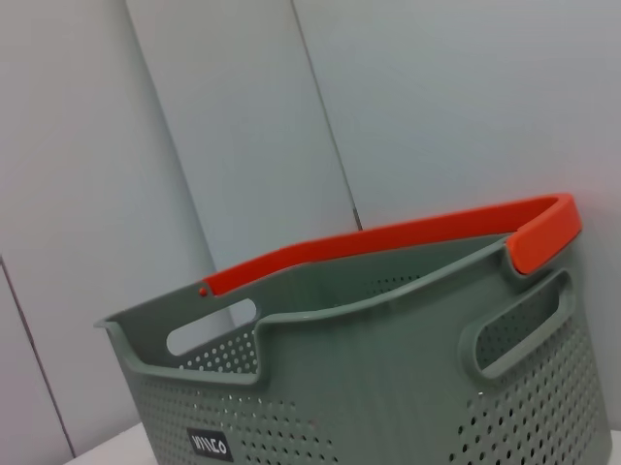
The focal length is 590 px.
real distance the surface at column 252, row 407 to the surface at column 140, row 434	51.9 centimetres
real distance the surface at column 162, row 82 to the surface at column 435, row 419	69.5 centimetres
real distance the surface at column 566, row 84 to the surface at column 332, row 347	25.0 centimetres
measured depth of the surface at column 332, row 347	28.9 centimetres
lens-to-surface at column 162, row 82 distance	85.1 centimetres
